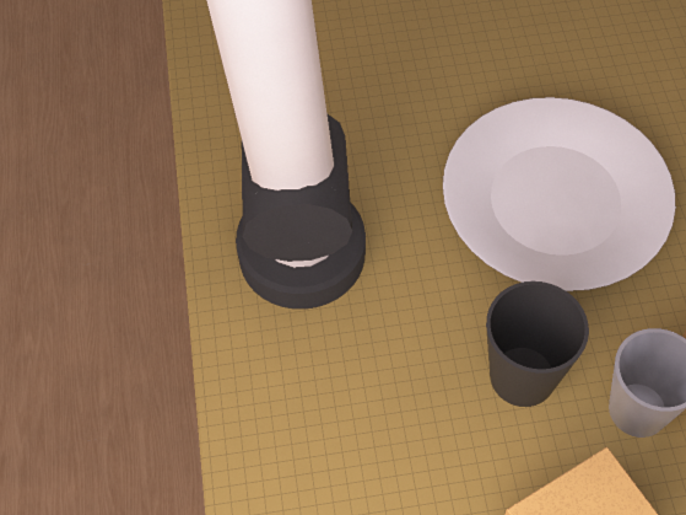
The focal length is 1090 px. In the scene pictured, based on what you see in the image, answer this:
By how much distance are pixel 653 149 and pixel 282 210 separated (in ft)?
1.21

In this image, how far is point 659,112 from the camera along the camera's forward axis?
1010mm

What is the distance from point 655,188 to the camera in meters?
0.95

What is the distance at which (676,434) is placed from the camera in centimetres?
85.0

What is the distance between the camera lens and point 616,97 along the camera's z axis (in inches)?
40.14

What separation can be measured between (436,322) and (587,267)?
137 mm

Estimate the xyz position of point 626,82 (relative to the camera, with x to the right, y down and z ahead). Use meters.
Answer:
(0.271, -0.167, 1.028)

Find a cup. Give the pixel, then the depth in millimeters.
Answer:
(654,381), 857 millimeters

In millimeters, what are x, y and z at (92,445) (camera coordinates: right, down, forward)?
(-349, 261, 1535)

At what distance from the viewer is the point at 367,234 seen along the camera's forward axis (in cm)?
94.8

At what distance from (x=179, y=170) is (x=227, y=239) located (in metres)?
0.09

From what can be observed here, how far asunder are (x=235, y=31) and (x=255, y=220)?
18.6cm

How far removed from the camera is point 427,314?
0.91m

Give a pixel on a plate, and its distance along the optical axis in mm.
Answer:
[558,193], 961 mm

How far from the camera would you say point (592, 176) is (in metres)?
0.97

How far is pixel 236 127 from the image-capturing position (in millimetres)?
1010
